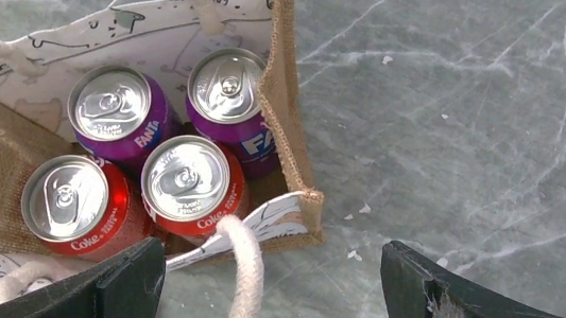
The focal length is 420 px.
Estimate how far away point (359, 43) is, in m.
0.401
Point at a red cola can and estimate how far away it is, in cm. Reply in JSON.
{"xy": [81, 205], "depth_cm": 24.9}
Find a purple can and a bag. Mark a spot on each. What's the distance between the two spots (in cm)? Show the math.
Purple can: pixel (121, 115), depth ≈ 26.4 cm
Bag: pixel (10, 88), depth ≈ 27.1 cm
Gap in the image plane ≈ 7.9 cm
Depth gap = 27.1 - 26.4 = 0.7 cm
Straight-line distance = √(gap in the image plane² + depth gap²) = √(7.9² + 0.7²) = 7.9 cm
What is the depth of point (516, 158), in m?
0.370
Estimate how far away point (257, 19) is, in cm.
25.4
